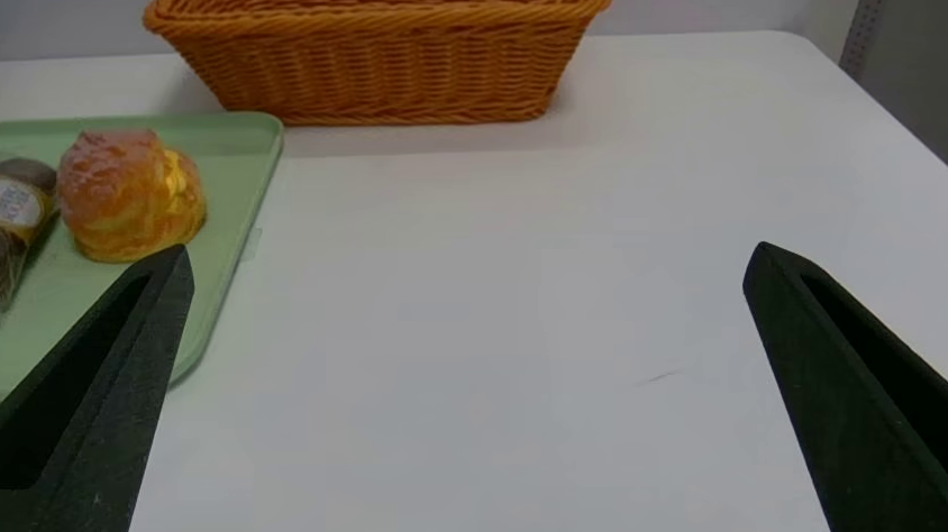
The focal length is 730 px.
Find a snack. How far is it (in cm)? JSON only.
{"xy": [130, 189], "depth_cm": 36.0}
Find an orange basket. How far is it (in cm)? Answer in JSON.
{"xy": [390, 28], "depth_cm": 42.8}
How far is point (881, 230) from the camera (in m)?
0.38
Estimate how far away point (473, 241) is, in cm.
38.4
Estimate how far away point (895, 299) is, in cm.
33.1
